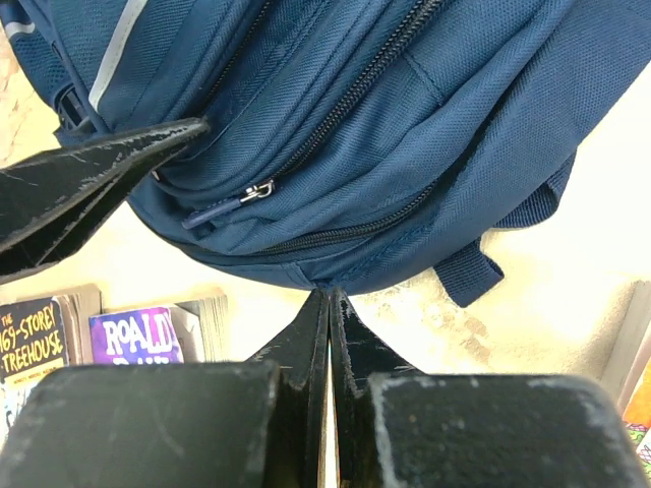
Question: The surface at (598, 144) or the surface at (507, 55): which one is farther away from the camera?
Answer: surface at (598, 144)

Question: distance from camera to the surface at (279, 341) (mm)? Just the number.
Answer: 94

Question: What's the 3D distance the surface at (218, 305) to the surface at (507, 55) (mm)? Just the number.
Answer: 207

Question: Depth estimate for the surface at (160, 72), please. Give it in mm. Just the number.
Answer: 154

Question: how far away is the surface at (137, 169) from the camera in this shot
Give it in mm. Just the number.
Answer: 137

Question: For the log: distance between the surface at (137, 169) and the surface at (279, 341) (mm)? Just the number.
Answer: 85

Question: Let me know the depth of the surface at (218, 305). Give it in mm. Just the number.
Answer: 255

